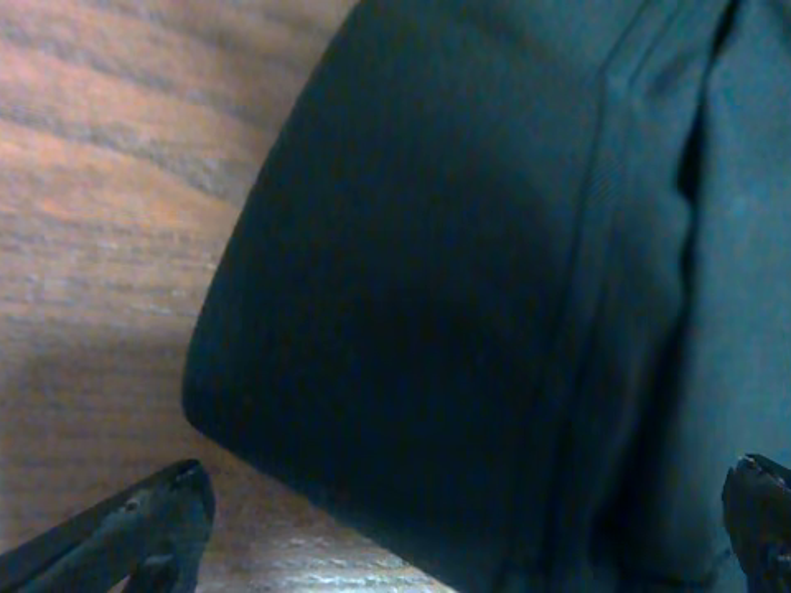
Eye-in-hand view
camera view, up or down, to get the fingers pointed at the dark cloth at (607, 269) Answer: up
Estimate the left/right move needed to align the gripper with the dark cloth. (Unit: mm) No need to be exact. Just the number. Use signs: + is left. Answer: -33
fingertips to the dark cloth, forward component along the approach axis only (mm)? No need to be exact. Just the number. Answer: 46
